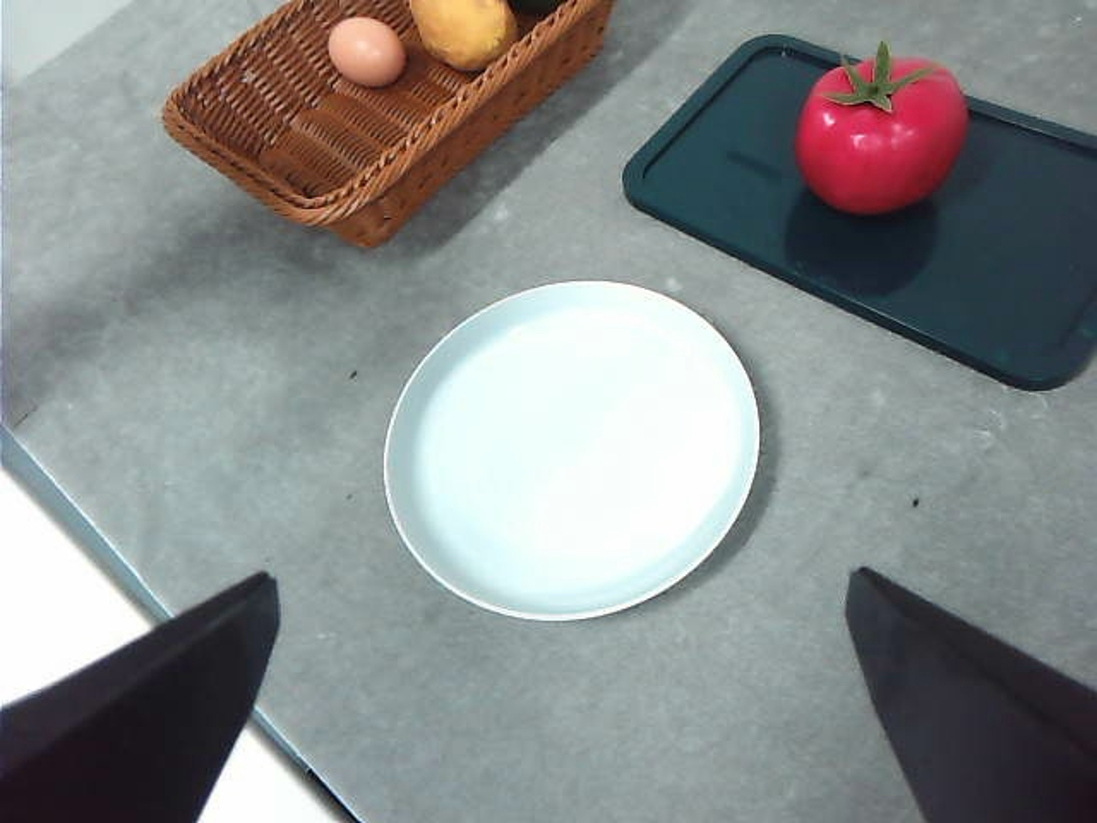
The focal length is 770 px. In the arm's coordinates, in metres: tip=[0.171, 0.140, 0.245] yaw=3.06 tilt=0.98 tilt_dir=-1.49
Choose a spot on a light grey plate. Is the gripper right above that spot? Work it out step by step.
Light grey plate: pixel (575, 446)
Going straight down, the gripper lands at: (691, 797)
Error right in the image ≈ -0.044 m
Error up in the image ≈ 0.158 m
Image right, in the arm's axes = (cos(yaw), sin(yaw)) = (cos(3.06), sin(3.06)) = (-0.997, 0.082)
Image up, in the arm's axes = (-sin(yaw), cos(yaw)) = (-0.082, -0.997)
Move = error right * image right + error up * image up = -0.044 * (-0.997, 0.082) + 0.158 * (-0.082, -0.997) = (0.031, -0.161) m
Target = tip + move = (0.171, 0.140) + (0.031, -0.161) = (0.202, -0.021) m
Length of the move = sqrt(0.031^2 + (-0.161)^2) = 0.164 m
Lined up (within 0.02 m)? 0.164 >= 0.02, so no
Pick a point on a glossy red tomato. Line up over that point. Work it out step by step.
Glossy red tomato: pixel (878, 136)
Going straight down, the gripper lands at: (691, 797)
Error right in the image ≈ 0.119 m
Error up in the image ≈ 0.276 m
Image right, in the arm's axes = (cos(yaw), sin(yaw)) = (cos(3.06), sin(3.06)) = (-0.997, 0.082)
Image up, in the arm's axes = (-sin(yaw), cos(yaw)) = (-0.082, -0.997)
Move = error right * image right + error up * image up = 0.119 * (-0.997, 0.082) + 0.276 * (-0.082, -0.997) = (-0.141, -0.265) m
Target = tip + move = (0.171, 0.140) + (-0.141, -0.265) = (0.030, -0.125) m
Length of the move = sqrt((-0.141)^2 + (-0.265)^2) = 0.300 m
Already lined up (within 0.02 m)? 0.300 >= 0.02, so no
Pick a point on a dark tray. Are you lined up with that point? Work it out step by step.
Dark tray: pixel (1012, 258)
Going straight down, the gripper lands at: (691, 797)
Error right in the image ≈ 0.184 m
Error up in the image ≈ 0.243 m
Image right, in the arm's axes = (cos(yaw), sin(yaw)) = (cos(3.06), sin(3.06)) = (-0.997, 0.082)
Image up, in the arm's axes = (-sin(yaw), cos(yaw)) = (-0.082, -0.997)
Move = error right * image right + error up * image up = 0.184 * (-0.997, 0.082) + 0.243 * (-0.082, -0.997) = (-0.203, -0.227) m
Target = tip + move = (0.171, 0.140) + (-0.203, -0.227) = (-0.032, -0.087) m
Length of the move = sqrt((-0.203)^2 + (-0.227)^2) = 0.305 m
Lined up (within 0.02 m)? 0.305 >= 0.02, so no
